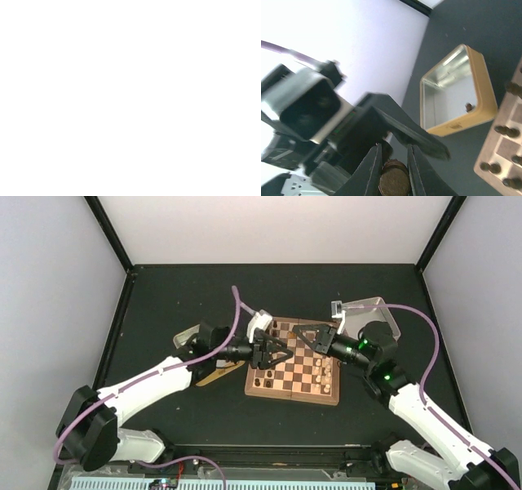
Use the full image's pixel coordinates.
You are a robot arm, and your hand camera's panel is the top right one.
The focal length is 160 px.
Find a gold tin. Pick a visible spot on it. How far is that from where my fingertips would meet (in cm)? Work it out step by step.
Where the fingertips would meet: pixel (394, 154), depth: about 9.6 cm
Gold tin: pixel (456, 94), depth: about 43.1 cm
Ahead = object depth - fingertip depth = 43.1 - 9.6 = 33.5 cm
Right of the fingertips: about 17.9 cm
Down from the fingertips: about -4.5 cm
Distance = sqrt(ahead^2 + right^2 + down^2) = sqrt(33.5^2 + 17.9^2 + (-4.5)^2) = 38.2 cm
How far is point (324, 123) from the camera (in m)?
0.132
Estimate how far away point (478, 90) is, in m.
0.311
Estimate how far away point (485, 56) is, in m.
0.379
